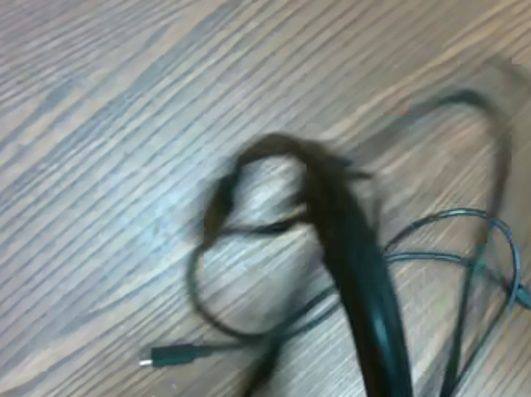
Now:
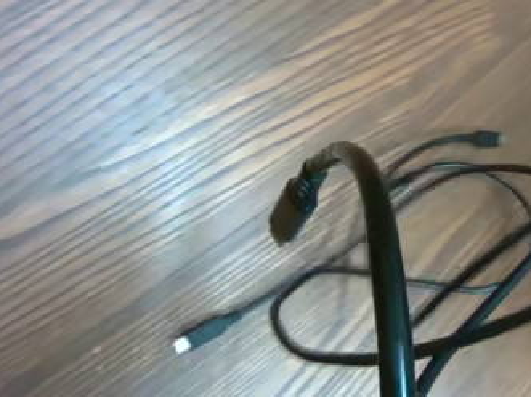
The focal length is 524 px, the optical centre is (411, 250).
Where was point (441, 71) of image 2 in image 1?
[424, 162]
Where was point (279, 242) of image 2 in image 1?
hidden
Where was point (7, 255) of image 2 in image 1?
out of view
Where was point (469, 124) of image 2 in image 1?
[460, 208]
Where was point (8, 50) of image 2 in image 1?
[14, 218]
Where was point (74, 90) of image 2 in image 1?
[72, 243]
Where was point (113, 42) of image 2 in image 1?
[104, 194]
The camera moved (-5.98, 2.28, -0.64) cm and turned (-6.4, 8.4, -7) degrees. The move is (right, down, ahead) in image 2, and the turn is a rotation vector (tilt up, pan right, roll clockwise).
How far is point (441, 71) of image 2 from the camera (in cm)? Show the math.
In image 1: (424, 162)
Lens distortion: small
With the camera's turn undone = (424, 162) rotated by (6.4, -8.4, 7) degrees = (361, 97)
Disparity in x = 361 - 441 = -80 px
Pixels from centre = 361 - 411 = -50 px
Depth = (focal length × move right - pixels from centre × move ahead) / disparity = (524 × (-5.98) - (-50) × (-0.64)) / (-80) = (-3133.52 - 32) / (-80) = -3165.52 / (-80) = 39.6 cm
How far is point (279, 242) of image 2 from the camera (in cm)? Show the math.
In image 1: hidden, so can't triangulate
Depth ≈ 34.1 cm
